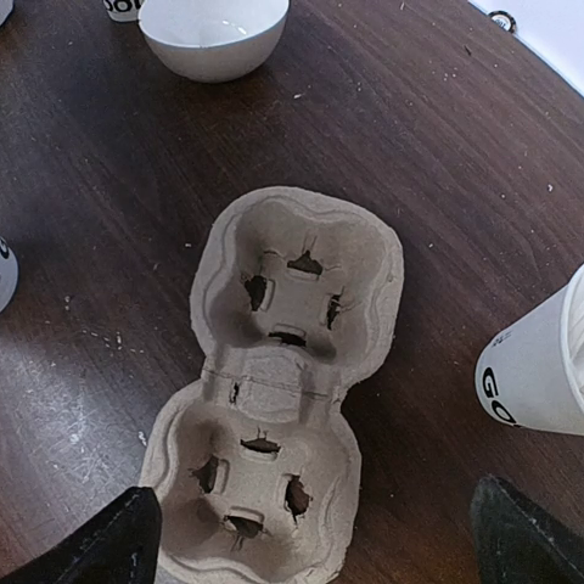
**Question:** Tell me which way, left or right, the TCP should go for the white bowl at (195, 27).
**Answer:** The lateral correction needed for the white bowl at (195, 27) is to the left.

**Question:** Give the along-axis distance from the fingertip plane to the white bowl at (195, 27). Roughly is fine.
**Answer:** Ignoring sideways offset, the white bowl at (195, 27) is ahead of the fingertips along the gripper's axis by 30 centimeters.

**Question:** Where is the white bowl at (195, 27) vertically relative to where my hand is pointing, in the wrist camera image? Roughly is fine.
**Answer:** Viewed through the wrist-mounted camera, the white bowl at (195, 27) is displaced vertically from the gripper's boresight by 18 centimeters up.

